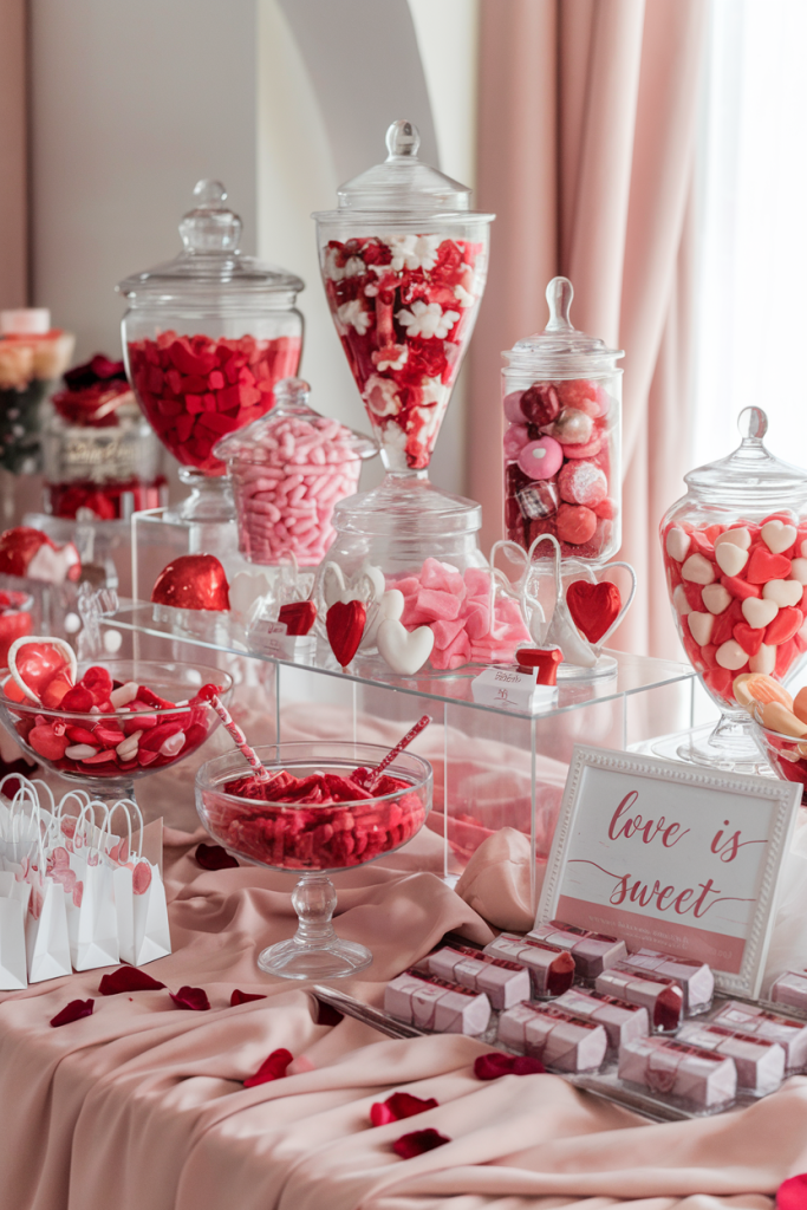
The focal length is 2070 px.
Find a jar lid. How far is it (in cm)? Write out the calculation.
Position in the image: (210, 262)
Edges: (127, 278), (303, 283)
Size in pixels = √((303 − 127)² + (283 − 278)²) = 176 px
Actual size ≈ 19.0 cm
Depth = focal length × actual size ÷ size in pixels = 2070 × 19.0 ÷ 176 = 223.5 cm
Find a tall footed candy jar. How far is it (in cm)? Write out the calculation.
Position in the image: (405, 313)
Edges: (398, 121), (416, 539)
Size in pixels = √((416 − 398)² + (539 − 121)²) = 418 px
Actual size ≈ 37.5 cm
Depth = focal length × actual size ÷ size in pixels = 2070 × 37.5 ÷ 418 = 185.7 cm
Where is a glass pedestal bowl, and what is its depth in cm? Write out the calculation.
Position in the image: (314, 839)
Edges: (303, 976), (321, 742)
Size in pixels = √((321 − 303)² + (976 − 742)²) = 235 px
Actual size ≈ 18.0 cm
Depth = focal length × actual size ÷ size in pixels = 2070 × 18.0 ÷ 235 = 158.6 cm
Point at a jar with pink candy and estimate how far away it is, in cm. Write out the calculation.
Position in the image: (563, 437)
Edges: (555, 278), (567, 558)
Size in pixels = √((567 − 555)² + (558 − 278)²) = 280 px
Actual size ≈ 24.5 cm
Depth = focal length × actual size ÷ size in pixels = 2070 × 24.5 ÷ 280 = 181.1 cm
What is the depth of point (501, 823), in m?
1.748
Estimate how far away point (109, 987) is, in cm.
159.0
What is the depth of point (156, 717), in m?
1.728
